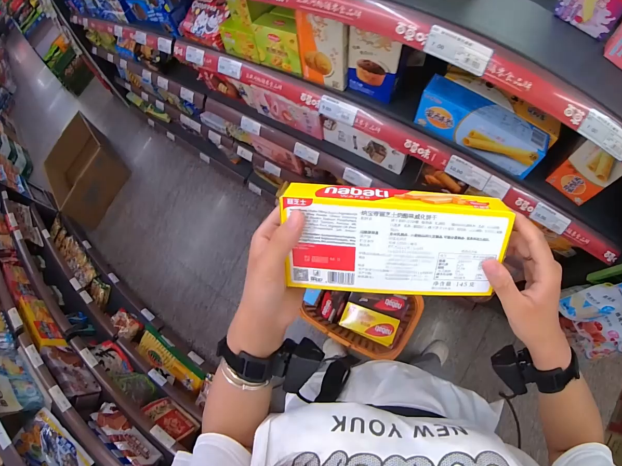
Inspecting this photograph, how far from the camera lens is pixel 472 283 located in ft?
0.864

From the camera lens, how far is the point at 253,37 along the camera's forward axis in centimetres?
55.5

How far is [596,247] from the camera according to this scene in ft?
1.412

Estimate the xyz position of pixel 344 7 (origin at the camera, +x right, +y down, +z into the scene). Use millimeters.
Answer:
(26, -291, 341)

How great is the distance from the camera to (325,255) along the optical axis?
0.904 ft

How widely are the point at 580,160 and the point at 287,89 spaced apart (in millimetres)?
572

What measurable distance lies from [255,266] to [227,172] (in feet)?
4.905

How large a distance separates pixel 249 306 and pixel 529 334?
10.39 inches

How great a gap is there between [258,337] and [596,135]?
44.5 centimetres

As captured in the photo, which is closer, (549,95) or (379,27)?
(549,95)

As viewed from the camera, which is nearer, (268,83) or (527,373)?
(527,373)

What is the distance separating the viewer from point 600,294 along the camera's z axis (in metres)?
0.485

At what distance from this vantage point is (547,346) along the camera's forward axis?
0.235 meters

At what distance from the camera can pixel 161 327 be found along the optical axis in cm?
145.0

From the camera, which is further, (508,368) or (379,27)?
(379,27)

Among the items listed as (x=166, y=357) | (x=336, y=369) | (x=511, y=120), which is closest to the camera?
(x=511, y=120)

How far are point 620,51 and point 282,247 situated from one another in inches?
19.75

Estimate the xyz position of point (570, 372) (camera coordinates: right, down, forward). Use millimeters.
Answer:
(257, 157, 229)

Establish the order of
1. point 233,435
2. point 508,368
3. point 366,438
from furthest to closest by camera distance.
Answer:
point 233,435 → point 508,368 → point 366,438

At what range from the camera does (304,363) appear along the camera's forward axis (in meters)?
0.318

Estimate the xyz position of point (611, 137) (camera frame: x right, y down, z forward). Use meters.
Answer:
(0.348, -0.113, 0.241)

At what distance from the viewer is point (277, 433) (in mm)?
279

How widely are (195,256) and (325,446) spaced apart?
1.572 meters
